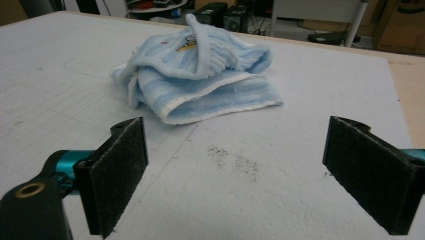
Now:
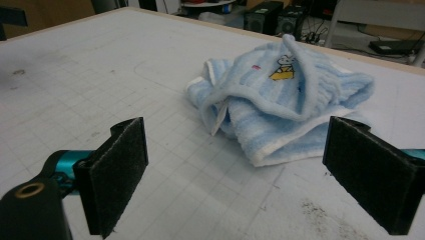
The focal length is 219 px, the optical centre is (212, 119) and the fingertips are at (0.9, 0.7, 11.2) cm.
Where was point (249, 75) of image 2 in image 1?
[155, 48]
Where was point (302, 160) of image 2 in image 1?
[213, 118]
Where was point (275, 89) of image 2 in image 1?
[177, 57]
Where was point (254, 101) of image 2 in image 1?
[156, 67]
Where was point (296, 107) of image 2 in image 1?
[194, 69]
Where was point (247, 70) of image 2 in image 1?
[154, 45]
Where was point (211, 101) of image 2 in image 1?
[125, 74]
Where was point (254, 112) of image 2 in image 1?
[159, 78]
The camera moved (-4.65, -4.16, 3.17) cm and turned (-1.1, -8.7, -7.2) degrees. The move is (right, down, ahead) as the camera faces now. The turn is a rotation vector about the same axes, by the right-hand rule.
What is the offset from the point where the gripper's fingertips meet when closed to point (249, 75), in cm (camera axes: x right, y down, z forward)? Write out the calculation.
Match in image 1: (155, 48)
Lens distortion: small
Corrected for the turn = (155, 48) rotated by (1.1, 8.7, 7.2) degrees = (198, 41)
Shift in x = 198 - 249 = -51 px
Pixels from centre = 198 - 212 = -14 px
Depth = (focal length * move right - pixels from centre * move ahead) / shift = (219 * (-4.65) - (-14) * 3.17) / (-51) = (-1018.35 - (-44.38)) / (-51) = -973.97 / (-51) = 19.1 cm
Right of the camera = (x - centre x) * depth / focal length = (249 - 212) * 19.1 / 219 = 3.2 cm
Down from the camera = (y - centre y) * depth / focal length = (75 - 119) * 19.1 / 219 = -3.8 cm
Offset = (right, down, depth) - fingertips = (3.2, -3.8, 19.1) - (0.9, 0.7, 11.2) = (2.3, -4.5, 7.9) cm
Between the fingers? no
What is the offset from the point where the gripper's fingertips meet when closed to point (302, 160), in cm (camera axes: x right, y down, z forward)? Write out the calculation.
Match in image 1: (213, 118)
Lens distortion: small
Corrected for the turn = (213, 118) rotated by (1.1, 8.7, 7.2) degrees = (247, 116)
Shift in x = 247 - 302 = -55 px
Pixels from centre = 247 - 212 = 35 px
Depth = (focal length * move right - pixels from centre * move ahead) / shift = (219 * (-4.65) - 35 * 3.17) / (-55) = (-1018.35 - 110.95) / (-55) = -1129.3 / (-55) = 20.5 cm
Right of the camera = (x - centre x) * depth / focal length = (302 - 212) * 20.5 / 219 = 8.4 cm
Down from the camera = (y - centre y) * depth / focal length = (160 - 119) * 20.5 / 219 = 3.8 cm
Offset = (right, down, depth) - fingertips = (8.4, 3.8, 20.5) - (0.9, 0.7, 11.2) = (7.5, 3.1, 9.3) cm
Between the fingers? no
